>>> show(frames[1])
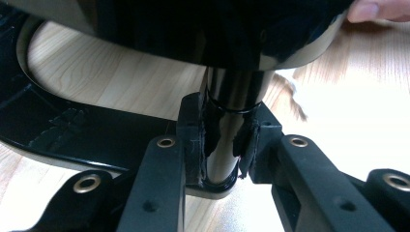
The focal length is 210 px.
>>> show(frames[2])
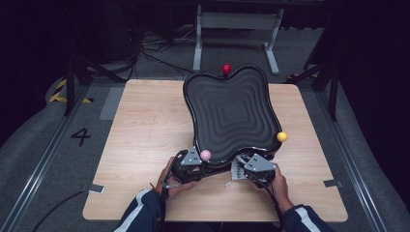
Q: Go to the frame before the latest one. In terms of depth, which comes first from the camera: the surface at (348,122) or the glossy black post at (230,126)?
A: glossy black post at (230,126)
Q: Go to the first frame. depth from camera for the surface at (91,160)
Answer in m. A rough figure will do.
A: 0.10
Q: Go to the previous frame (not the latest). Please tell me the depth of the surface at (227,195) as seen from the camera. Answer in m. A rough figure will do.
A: 0.12
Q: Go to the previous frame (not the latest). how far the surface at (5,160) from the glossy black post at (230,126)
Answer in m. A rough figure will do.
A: 0.14
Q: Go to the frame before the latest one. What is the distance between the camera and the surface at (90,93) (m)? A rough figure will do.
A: 0.16
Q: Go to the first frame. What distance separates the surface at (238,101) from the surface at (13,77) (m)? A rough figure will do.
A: 0.16
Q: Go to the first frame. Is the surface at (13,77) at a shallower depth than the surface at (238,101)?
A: No.
